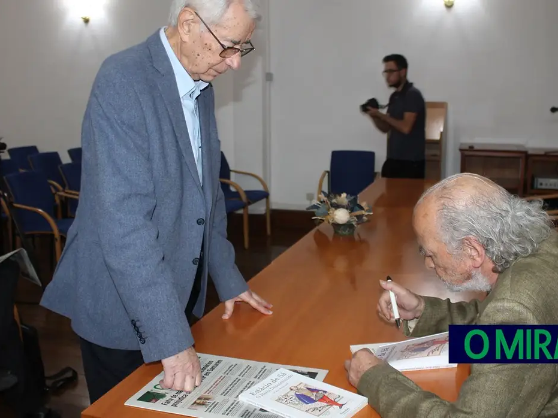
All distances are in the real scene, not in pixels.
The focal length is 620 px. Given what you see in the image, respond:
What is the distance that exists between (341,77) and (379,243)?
4.16 m

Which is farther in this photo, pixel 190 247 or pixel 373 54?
pixel 373 54

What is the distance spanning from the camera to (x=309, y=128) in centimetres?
702

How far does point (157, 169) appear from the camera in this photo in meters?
1.39

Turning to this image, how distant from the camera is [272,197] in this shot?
7277 mm

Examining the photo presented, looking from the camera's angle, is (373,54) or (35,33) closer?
(373,54)

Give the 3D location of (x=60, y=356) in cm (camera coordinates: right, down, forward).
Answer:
(-125, 84, 356)

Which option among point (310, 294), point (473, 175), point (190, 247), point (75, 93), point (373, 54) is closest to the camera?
point (473, 175)

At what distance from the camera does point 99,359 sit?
160 centimetres

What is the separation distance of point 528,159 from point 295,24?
2863 millimetres

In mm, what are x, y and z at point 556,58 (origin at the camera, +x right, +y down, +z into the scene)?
(2765, -1496, 6127)

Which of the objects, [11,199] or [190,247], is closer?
[190,247]

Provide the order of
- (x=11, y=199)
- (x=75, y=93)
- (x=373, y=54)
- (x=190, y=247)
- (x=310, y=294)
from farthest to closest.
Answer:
1. (x=75, y=93)
2. (x=373, y=54)
3. (x=11, y=199)
4. (x=310, y=294)
5. (x=190, y=247)

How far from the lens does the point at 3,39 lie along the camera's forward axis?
826cm

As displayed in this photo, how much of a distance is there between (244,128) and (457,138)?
228 centimetres

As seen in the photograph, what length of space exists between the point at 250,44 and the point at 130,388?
879mm

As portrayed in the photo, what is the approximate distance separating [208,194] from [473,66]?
214 inches

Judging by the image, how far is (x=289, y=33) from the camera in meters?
6.86

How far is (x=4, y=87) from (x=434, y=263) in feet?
27.2

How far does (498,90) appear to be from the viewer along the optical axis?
20.7 feet

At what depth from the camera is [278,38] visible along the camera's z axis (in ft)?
22.7

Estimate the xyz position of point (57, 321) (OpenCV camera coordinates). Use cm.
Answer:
(-145, 74, 411)

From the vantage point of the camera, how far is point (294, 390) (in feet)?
4.58
